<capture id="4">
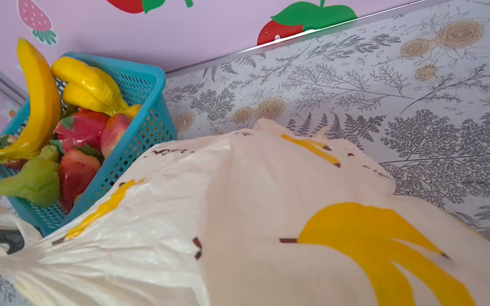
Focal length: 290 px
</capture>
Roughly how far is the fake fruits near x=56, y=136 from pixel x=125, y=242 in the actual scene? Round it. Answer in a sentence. As the crow flies, the fake fruits near x=56, y=136 to pixel x=125, y=242 is 0.42 m.
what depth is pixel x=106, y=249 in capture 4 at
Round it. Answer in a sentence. The camera depth at pixel x=106, y=249 in capture 4 is 0.12 m.
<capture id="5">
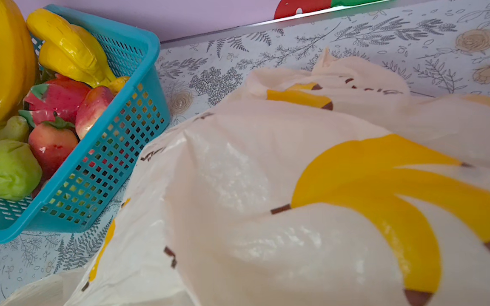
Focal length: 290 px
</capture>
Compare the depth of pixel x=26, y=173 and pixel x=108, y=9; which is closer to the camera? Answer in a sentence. Of pixel x=26, y=173 and pixel x=108, y=9, the camera is closer to pixel x=26, y=173.
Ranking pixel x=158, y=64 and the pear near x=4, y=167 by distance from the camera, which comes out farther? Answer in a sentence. Of pixel x=158, y=64 and the pear near x=4, y=167, the one farther from the camera is pixel x=158, y=64.
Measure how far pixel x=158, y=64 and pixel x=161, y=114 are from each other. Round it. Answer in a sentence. As the crow flies, pixel x=158, y=64 to pixel x=161, y=114 is 0.13 m.
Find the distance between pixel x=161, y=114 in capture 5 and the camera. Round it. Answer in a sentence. Relative to the camera, pixel x=161, y=114 in capture 5 sits at a depth of 0.36 m.
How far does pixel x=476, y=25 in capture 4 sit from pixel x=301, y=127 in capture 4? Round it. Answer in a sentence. The straight-line distance between pixel x=301, y=127 in capture 4 and pixel x=476, y=25 in capture 4 is 0.21 m.
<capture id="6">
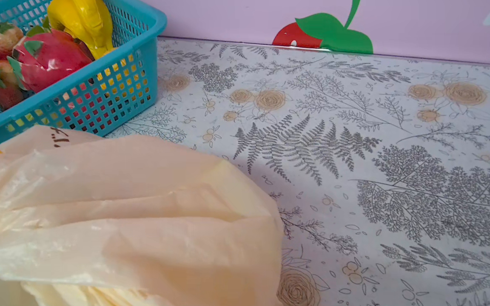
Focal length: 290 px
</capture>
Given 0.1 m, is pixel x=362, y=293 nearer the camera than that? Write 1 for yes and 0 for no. 0
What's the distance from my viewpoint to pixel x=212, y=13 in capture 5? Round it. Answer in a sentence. Pixel x=212, y=13 in capture 5 lies at roughly 0.46 m from the camera.
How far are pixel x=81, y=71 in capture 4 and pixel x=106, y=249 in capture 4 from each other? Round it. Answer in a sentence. Pixel x=81, y=71 in capture 4 and pixel x=106, y=249 in capture 4 are 0.40 m apart.
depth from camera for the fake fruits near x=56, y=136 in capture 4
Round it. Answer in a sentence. From where the picture was taken, the fake fruits near x=56, y=136 in capture 4 is about 0.44 m away.
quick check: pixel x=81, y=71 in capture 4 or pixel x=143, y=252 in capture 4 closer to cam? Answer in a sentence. Between pixel x=81, y=71 in capture 4 and pixel x=143, y=252 in capture 4, the one more in the foreground is pixel x=143, y=252 in capture 4.
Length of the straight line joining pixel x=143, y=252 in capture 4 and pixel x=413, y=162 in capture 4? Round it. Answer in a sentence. Taking depth into account, pixel x=143, y=252 in capture 4 and pixel x=413, y=162 in capture 4 are 0.30 m apart.
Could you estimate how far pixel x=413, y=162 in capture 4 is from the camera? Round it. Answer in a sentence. The depth of pixel x=413, y=162 in capture 4 is 0.32 m.
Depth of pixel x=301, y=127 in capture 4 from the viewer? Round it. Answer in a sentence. The distance between the lens and pixel x=301, y=127 in capture 4 is 0.39 m.
